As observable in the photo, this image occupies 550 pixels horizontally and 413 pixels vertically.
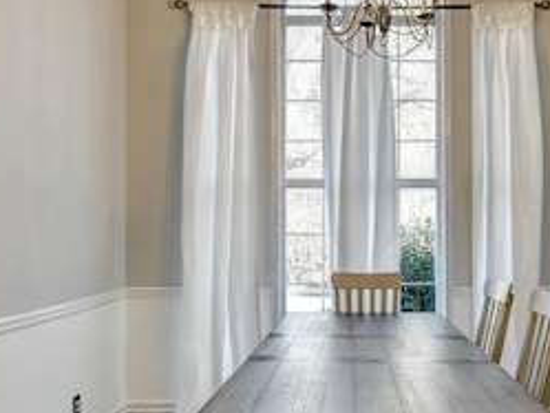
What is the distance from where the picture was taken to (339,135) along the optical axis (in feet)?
13.6

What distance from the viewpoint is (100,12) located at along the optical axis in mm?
4006

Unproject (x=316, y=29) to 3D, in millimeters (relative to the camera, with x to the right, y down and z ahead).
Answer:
(300, -1154, 4281)

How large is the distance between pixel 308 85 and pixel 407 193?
0.97 metres

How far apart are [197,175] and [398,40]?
1556 millimetres

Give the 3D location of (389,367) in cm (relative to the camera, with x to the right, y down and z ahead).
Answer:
(40, 55, 220)

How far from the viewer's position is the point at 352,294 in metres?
3.69

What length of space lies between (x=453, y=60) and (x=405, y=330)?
2.02 m

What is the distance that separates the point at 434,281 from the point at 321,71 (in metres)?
1.55

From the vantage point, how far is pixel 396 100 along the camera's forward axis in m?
4.21

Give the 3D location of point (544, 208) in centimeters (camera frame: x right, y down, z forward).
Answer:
(174, 1, 399)

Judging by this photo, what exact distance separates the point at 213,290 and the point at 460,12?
7.76ft

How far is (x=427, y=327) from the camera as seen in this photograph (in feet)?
9.64

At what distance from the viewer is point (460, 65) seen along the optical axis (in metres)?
4.11

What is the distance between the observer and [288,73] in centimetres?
435

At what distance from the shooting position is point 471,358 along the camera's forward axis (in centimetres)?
229

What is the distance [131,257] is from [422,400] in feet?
9.35

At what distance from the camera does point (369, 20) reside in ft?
8.64
